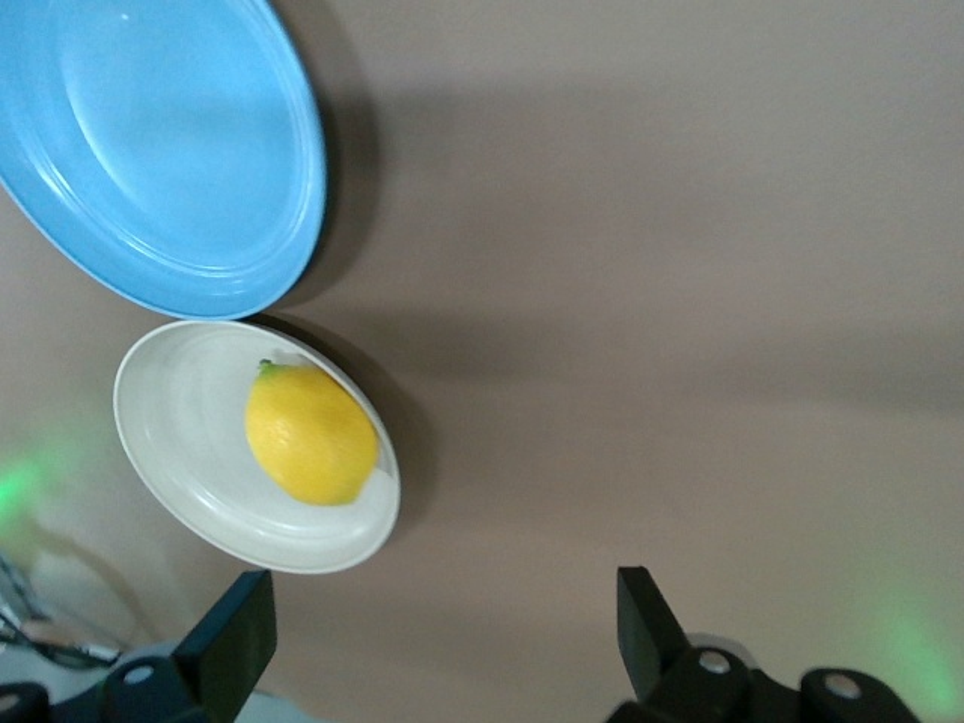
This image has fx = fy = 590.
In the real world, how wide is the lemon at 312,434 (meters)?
Roughly 0.085 meters

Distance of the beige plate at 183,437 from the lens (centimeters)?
Roughly 40.4 centimeters

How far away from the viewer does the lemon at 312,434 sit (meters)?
Roughly 0.310 meters

